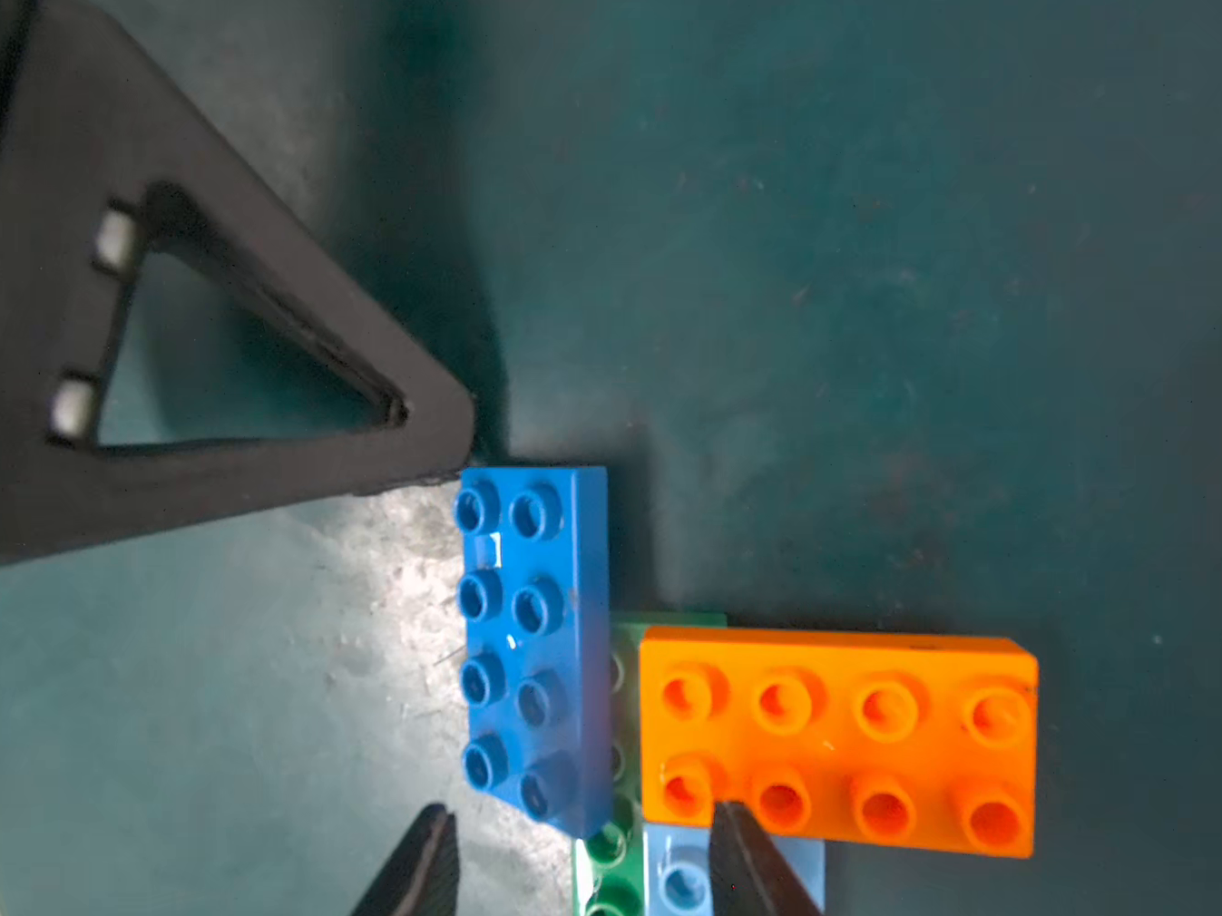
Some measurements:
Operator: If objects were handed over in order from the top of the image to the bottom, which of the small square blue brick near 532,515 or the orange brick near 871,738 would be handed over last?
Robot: the orange brick
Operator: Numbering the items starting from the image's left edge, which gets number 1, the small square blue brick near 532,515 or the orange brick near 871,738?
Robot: the small square blue brick
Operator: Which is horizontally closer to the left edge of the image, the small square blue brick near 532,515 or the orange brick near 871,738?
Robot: the small square blue brick
